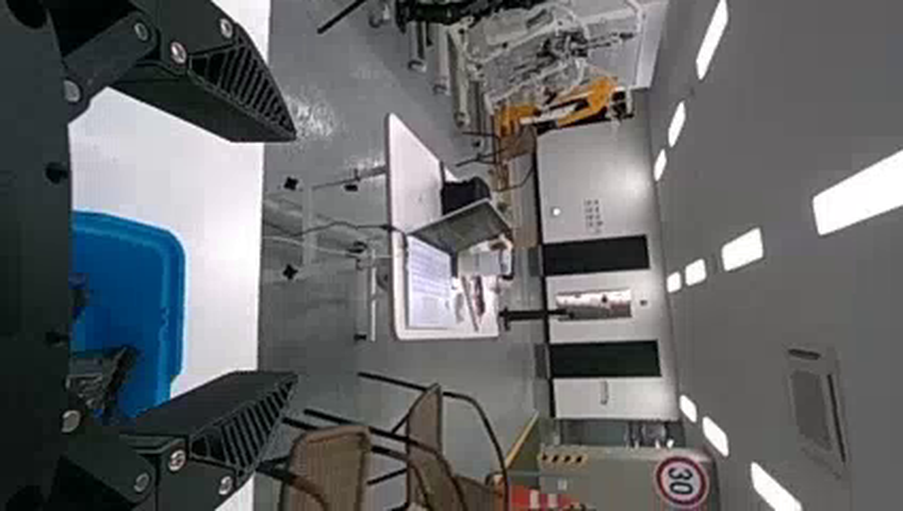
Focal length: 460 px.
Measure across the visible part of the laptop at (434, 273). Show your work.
Physical size ~ 35.3 cm
Opposite edges: (407, 320), (477, 201)
Size in pixels = sqrt((477 - 407)**2 + (320 - 201)**2) = 138 px
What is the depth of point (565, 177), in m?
8.667
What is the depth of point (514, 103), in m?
6.321
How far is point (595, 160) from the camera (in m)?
8.445
